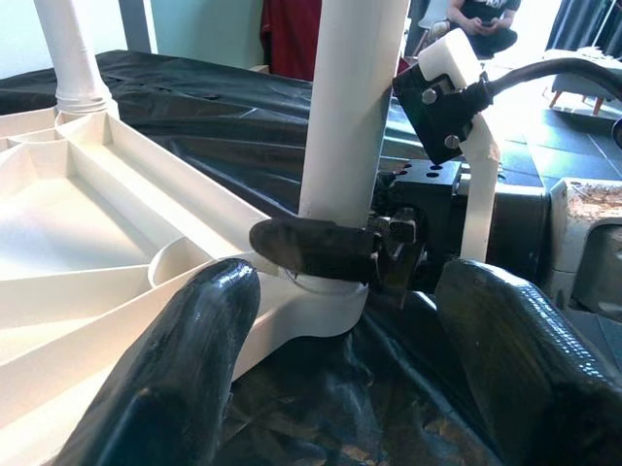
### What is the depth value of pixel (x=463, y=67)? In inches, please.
6.2 in.

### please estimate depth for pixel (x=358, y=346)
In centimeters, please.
21.1 cm.

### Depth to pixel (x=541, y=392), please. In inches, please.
2.4 in.

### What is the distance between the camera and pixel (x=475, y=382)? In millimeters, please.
80 mm.

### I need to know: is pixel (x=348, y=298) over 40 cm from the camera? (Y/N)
N.

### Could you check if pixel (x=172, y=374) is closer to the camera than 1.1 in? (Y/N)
N.

